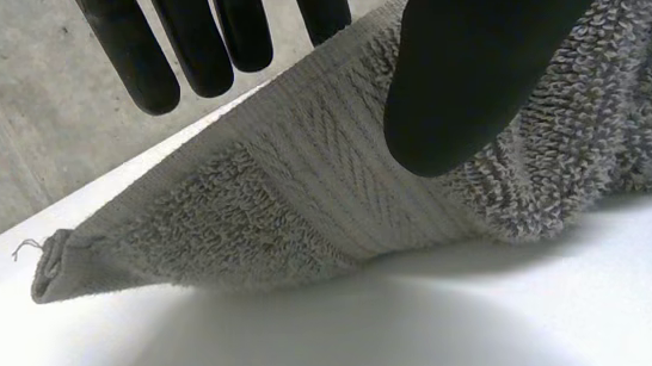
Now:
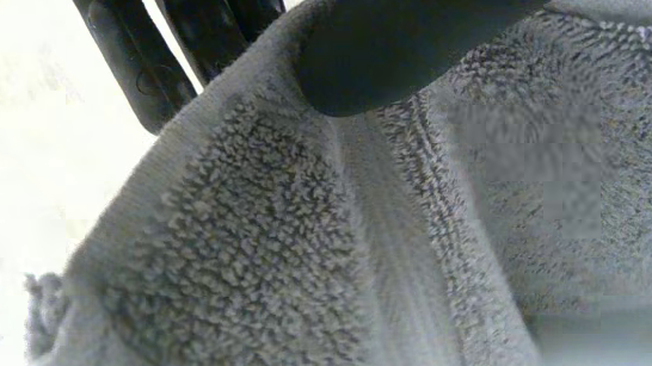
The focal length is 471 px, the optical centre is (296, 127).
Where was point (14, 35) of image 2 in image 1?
out of view
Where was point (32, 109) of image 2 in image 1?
out of view
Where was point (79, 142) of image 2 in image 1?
out of view
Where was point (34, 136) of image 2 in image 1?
out of view
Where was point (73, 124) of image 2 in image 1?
out of view
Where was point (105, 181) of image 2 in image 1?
out of view
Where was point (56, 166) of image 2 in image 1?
out of view
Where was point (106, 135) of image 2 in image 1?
out of view
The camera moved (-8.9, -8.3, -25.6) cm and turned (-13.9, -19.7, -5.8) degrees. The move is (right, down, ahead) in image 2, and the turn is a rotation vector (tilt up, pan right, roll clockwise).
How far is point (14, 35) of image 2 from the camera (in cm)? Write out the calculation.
In image 1: out of view, so can't triangulate
Depth ≈ 58.2 cm
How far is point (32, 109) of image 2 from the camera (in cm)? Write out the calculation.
In image 1: out of view, so can't triangulate
Depth ≈ 60.4 cm
